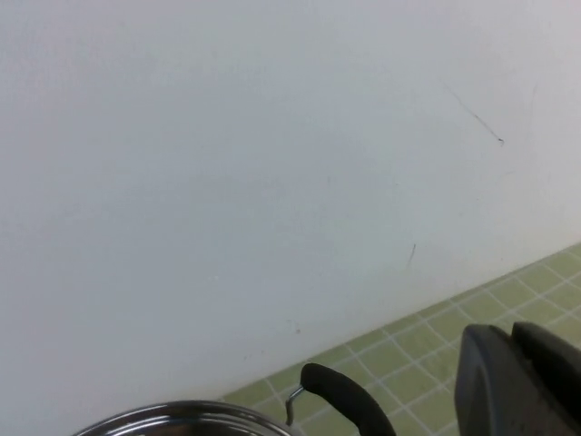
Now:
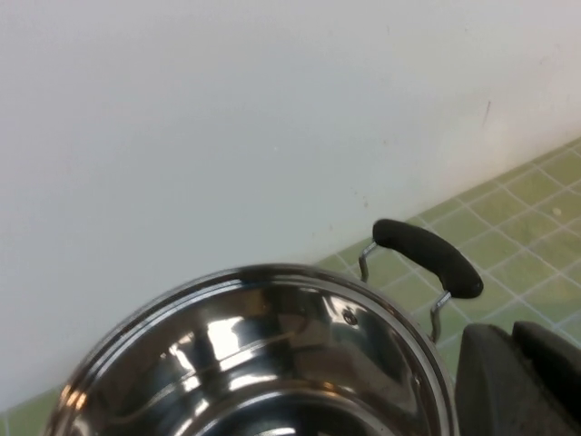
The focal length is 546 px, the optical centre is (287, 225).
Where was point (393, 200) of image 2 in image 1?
[323, 329]
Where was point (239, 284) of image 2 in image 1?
[165, 419]
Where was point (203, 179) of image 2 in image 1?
[141, 306]
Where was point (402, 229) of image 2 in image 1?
[328, 377]
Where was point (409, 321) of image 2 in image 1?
out of view
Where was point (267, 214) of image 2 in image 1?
[201, 340]
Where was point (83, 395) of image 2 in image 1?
out of view
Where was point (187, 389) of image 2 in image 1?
out of view
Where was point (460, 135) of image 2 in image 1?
[387, 273]
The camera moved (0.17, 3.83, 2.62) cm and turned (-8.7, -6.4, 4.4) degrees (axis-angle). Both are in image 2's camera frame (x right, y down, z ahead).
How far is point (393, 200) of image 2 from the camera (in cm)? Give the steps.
Same point in image 1: (323, 329)
Lens distortion: small
Without the rotation = (323, 329) rotated by (8.7, 6.4, -4.4) degrees = (389, 240)
Parallax in y = 240 - 200 = 40 px
Pixels from centre = 240 - 225 = 15 px
Depth = (focal length * move down - pixels from centre * move ahead) / parallax = (546 * 3.83 - 15 * 2.62) / 40 = (2091.18 - 39.3) / 40 = 2051.88 / 40 = 51.3 cm
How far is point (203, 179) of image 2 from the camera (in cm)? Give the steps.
Same point in image 1: (141, 306)
Lens distortion: small
Without the rotation = (141, 306) rotated by (8.7, 6.4, -4.4) degrees = (209, 230)
Parallax in y = 230 - 179 = 51 px
Pixels from centre = 230 - 225 = 5 px
Depth = (focal length * move down - pixels from centre * move ahead) / parallax = (546 * 3.83 - 5 * 2.62) / 51 = (2091.18 - 13.1) / 51 = 2078.08 / 51 = 40.7 cm
